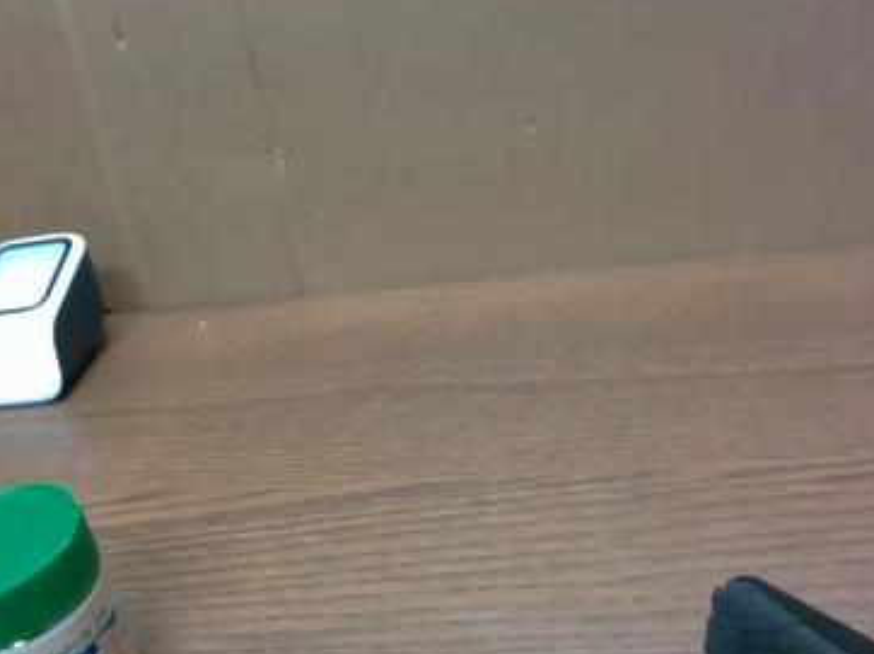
Q1. whats the distance gripper tips -> the green lid
Roughly is fine.
A1. 22 cm

